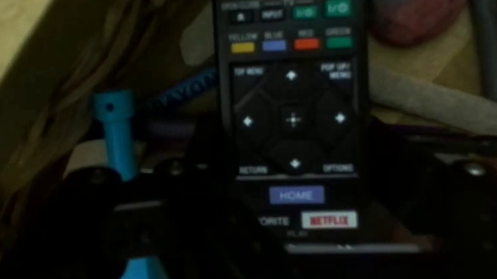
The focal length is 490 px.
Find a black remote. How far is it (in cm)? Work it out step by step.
Position in the image: (290, 29)
Edge pixels: (222, 117), (369, 111)
Apparent span = √((369 - 222)² + (117 - 111)²) = 147 px
Physical span ≈ 4.5 cm
Distance from the camera = focal length × physical span / apparent span = 490 × 4.5 / 147 = 15.0 cm
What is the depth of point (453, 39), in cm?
18.8
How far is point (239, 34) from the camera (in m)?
0.149
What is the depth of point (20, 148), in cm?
13.8
